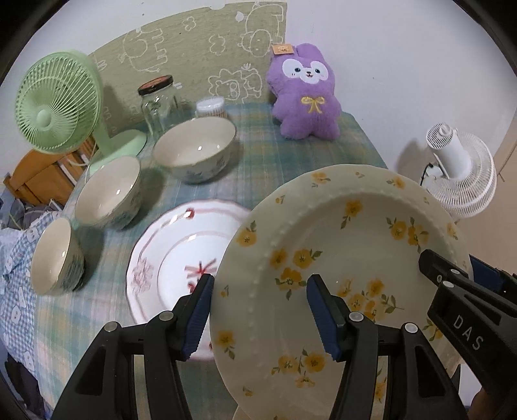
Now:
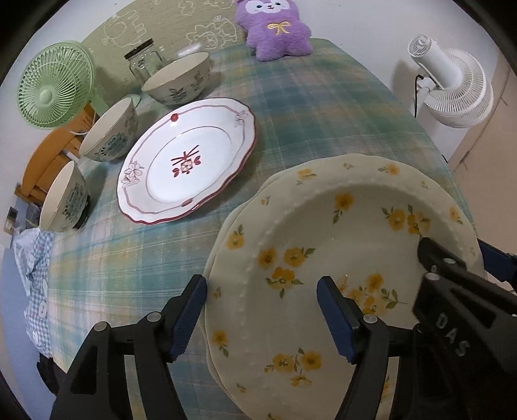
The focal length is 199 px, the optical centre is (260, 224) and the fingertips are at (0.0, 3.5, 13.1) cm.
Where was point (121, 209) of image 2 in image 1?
[133, 314]
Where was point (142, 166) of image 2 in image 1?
[151, 266]
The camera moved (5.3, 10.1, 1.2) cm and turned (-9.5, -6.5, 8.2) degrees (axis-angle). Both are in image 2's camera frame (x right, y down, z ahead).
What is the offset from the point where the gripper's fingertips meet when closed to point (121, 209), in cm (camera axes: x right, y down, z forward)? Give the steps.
Same point in image 1: (133, 314)
Lens distortion: too large to triangulate
Depth by eye ≈ 16.8 cm
Right of the camera ≈ -14.3 cm
Down from the camera ≈ -1.6 cm
Offset = (right, down, depth) - fingertips = (-14.3, -1.6, 16.8) - (0.0, 3.5, 13.1) = (-14.3, -5.1, 3.7) cm
Between the fingers? no
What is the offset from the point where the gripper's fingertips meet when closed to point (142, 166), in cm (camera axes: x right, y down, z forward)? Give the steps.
Same point in image 1: (151, 266)
Lens distortion: too large to triangulate
Depth by eye ≈ 20.9 cm
Right of the camera ≈ -14.8 cm
Down from the camera ≈ -7.2 cm
Offset = (right, down, depth) - fingertips = (-14.8, -7.2, 20.9) - (0.0, 3.5, 13.1) = (-14.8, -10.7, 7.8) cm
Between the fingers? no
